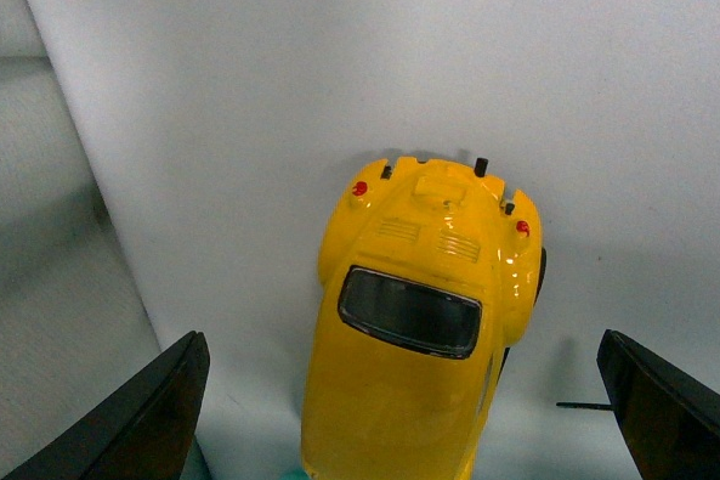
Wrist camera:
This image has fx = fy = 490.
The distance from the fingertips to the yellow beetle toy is 17 mm.
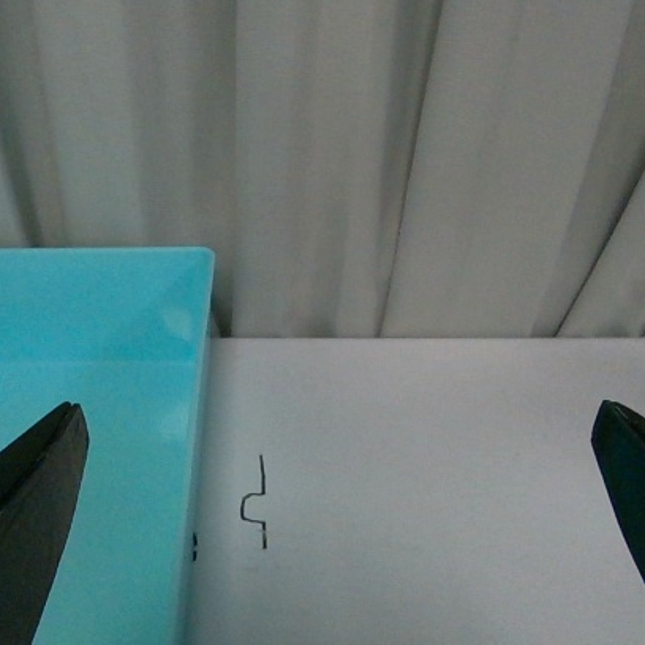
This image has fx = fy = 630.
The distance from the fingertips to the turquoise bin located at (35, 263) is 397 mm.
